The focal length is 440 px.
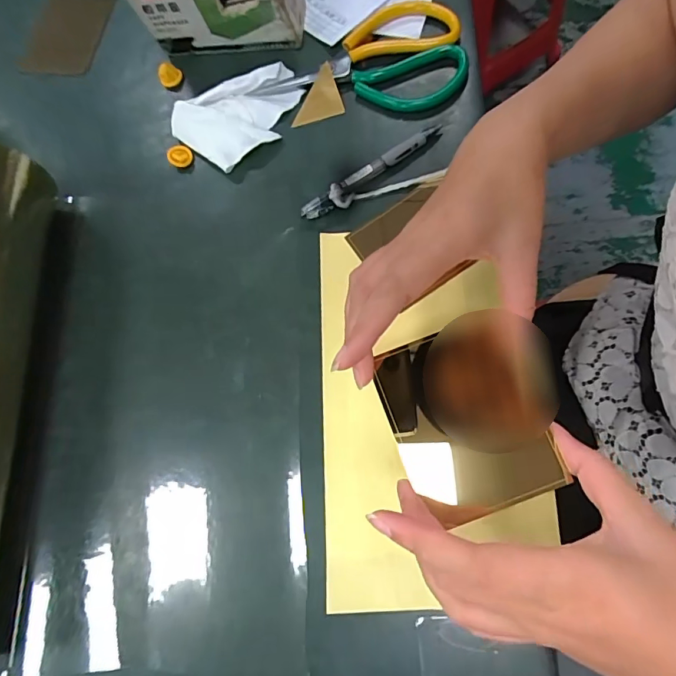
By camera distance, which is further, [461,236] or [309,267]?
[309,267]

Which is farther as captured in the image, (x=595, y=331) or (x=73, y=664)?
(x=595, y=331)

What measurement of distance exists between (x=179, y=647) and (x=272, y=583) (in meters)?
0.074

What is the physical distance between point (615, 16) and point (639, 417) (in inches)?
11.75

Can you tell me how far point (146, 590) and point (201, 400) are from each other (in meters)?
0.133

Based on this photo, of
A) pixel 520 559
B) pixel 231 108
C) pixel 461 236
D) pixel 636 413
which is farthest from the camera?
pixel 231 108

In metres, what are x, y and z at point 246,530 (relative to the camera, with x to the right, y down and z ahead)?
(-0.064, 0.137, 0.325)

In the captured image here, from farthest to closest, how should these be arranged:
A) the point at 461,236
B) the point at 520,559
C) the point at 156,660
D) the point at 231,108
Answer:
the point at 231,108 > the point at 156,660 > the point at 461,236 > the point at 520,559

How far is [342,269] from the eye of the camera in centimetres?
35.9

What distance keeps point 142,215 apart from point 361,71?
0.225 m

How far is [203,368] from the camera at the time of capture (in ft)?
1.134

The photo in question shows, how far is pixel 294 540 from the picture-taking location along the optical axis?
1.042ft

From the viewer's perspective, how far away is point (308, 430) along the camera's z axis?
0.339 metres

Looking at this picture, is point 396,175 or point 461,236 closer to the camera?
point 461,236

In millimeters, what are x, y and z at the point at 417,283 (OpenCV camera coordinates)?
(39, -27, 210)

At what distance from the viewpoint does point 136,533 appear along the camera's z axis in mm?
334

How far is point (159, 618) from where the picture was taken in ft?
1.040

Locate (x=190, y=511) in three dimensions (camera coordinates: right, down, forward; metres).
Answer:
(-0.105, 0.125, 0.331)

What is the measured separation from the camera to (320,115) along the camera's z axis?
0.385m

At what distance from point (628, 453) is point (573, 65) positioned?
0.999 feet

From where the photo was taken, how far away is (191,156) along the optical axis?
0.397 m

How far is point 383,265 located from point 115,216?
273 millimetres

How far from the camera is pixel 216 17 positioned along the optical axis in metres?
0.384
